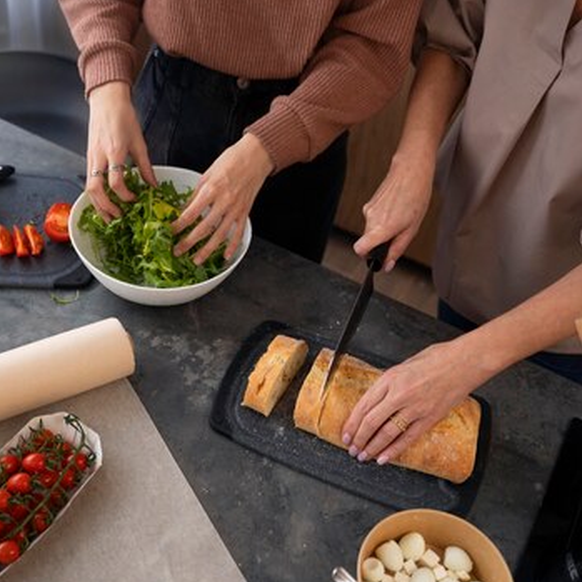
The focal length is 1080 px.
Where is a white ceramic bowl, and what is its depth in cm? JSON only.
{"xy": [150, 292], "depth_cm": 120.7}
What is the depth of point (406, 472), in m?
1.11
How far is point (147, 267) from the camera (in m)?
1.23
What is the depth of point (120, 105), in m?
1.28
